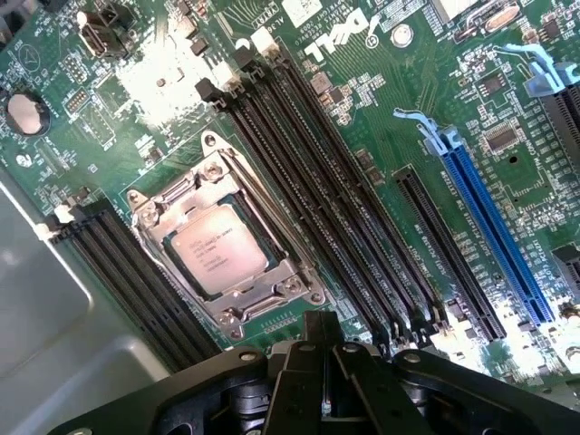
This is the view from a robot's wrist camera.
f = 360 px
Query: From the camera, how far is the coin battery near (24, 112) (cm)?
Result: Approximately 18.1 cm.
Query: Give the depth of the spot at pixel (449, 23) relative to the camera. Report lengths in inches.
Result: Approximately 5.2 in.
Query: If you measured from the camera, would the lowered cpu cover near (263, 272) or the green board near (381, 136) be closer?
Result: The green board.
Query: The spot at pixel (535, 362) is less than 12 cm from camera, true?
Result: No.
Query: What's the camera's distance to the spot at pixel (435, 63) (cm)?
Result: Approximately 13.7 cm.
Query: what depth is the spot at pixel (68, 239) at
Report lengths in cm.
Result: Approximately 20.5 cm.
